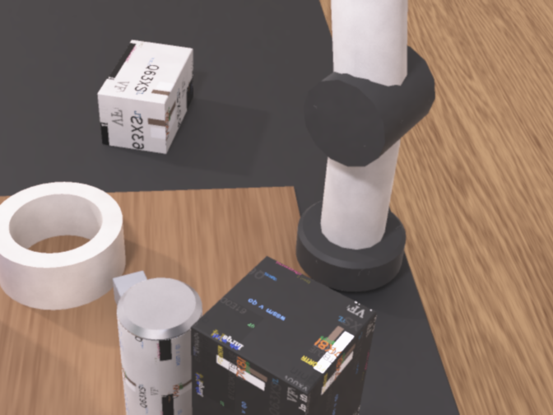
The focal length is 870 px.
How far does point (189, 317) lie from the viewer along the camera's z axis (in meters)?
0.540

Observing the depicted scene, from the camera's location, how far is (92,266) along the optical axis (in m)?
0.706

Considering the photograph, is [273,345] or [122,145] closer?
[273,345]

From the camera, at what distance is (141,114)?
2.845 ft

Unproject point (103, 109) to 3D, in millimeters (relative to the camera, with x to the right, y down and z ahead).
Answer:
(-172, -97, 872)

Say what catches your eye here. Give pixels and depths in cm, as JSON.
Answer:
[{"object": "box", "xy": [146, 96], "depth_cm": 86.1}]

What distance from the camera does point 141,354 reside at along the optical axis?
1.775 feet

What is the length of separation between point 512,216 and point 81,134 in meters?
1.639

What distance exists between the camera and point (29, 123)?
0.923 m

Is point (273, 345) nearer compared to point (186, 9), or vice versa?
point (273, 345)

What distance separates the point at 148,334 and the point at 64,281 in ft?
0.640

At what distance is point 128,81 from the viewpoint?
881mm

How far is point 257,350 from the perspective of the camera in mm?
426

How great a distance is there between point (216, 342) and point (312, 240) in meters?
0.327

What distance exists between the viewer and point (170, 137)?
0.901m

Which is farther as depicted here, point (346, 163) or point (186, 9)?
point (186, 9)

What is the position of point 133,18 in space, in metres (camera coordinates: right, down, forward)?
(-0.181, -0.240, 1.111)

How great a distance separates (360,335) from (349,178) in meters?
0.271
